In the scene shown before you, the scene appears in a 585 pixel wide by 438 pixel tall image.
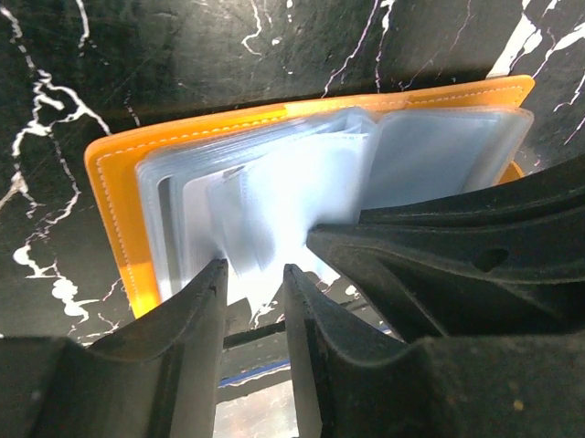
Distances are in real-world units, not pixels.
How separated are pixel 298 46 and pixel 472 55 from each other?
0.067 meters

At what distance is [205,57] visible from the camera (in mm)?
96

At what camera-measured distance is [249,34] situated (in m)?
0.097

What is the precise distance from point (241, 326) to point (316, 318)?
164 mm

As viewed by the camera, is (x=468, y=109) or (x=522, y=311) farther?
(x=468, y=109)

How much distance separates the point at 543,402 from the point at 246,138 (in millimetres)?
97

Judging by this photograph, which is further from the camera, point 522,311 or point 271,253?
point 271,253

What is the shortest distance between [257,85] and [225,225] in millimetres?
50

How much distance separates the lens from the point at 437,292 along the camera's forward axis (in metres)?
0.133

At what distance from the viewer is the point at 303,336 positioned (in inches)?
3.36

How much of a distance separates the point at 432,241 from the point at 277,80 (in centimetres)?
6.8

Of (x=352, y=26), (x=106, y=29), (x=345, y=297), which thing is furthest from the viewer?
(x=345, y=297)

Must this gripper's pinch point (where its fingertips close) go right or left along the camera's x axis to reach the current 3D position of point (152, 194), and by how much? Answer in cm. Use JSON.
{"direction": "left", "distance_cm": 2.7}

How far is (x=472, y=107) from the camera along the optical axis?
151 mm

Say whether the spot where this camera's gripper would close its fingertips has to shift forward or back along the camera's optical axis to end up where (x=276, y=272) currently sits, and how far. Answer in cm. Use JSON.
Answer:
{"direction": "forward", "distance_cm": 2.3}

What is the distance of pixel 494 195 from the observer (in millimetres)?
128

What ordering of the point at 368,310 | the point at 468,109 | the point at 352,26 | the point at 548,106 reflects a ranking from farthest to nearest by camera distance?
the point at 368,310 > the point at 548,106 > the point at 468,109 > the point at 352,26

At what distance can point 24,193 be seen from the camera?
4.05 inches

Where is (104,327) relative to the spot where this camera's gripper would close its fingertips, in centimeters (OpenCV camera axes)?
(-7.1, 3.1, 2.6)

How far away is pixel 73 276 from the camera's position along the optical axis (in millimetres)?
138

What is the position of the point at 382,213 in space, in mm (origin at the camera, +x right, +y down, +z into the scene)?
(34, -2, 156)

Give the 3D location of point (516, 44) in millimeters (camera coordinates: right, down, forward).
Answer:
(77, -61, 143)

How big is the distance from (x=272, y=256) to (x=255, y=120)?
0.063 meters

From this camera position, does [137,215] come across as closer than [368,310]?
Yes

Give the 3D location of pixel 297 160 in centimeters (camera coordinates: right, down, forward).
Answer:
(0.1, -1.9, 12.7)

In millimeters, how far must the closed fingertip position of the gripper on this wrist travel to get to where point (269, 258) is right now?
13

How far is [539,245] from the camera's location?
101mm
